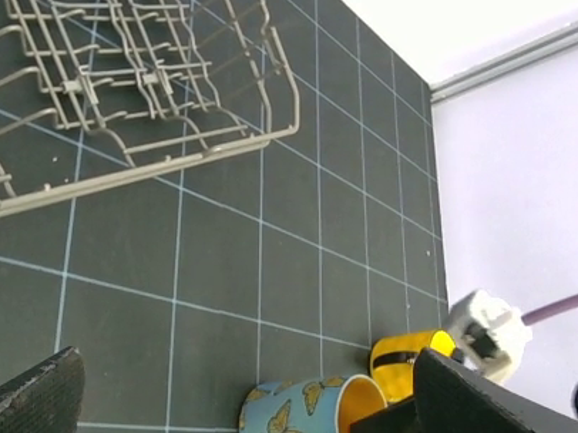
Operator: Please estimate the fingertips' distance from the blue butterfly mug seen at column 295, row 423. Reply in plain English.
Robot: From the end effector fingertips to the blue butterfly mug seen at column 295, row 423 it is 0.337 m.
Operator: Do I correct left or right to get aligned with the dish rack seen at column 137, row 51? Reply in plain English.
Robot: With the gripper as reference, the dish rack seen at column 137, row 51 sits to the left.
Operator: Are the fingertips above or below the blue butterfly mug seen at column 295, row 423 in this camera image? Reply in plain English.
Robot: In the camera image, the fingertips are above the blue butterfly mug seen at column 295, row 423.
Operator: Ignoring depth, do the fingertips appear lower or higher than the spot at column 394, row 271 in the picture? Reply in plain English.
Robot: The fingertips are lower in the picture.
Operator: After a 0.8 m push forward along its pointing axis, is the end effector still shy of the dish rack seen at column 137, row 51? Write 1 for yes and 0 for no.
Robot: 0
